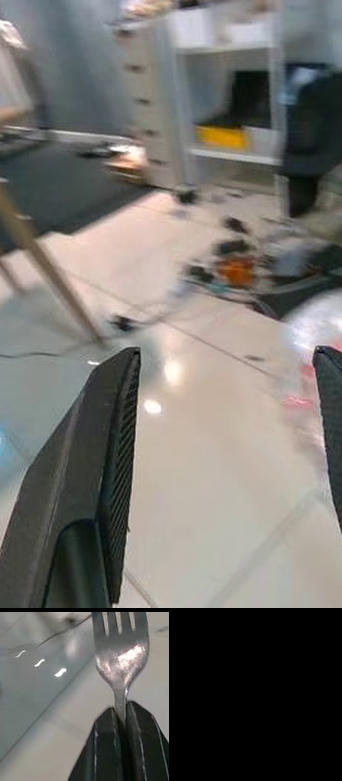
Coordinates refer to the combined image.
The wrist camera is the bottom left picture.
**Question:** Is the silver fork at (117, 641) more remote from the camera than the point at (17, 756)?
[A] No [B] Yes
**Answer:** A

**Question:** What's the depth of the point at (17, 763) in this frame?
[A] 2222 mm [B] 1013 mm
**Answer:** B

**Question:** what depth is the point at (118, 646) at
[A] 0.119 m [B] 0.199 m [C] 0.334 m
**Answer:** A

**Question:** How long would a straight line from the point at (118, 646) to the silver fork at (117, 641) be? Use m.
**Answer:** 0.003 m

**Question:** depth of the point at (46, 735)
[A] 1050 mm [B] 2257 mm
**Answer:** A

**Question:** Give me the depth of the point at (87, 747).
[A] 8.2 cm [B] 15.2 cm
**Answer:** A

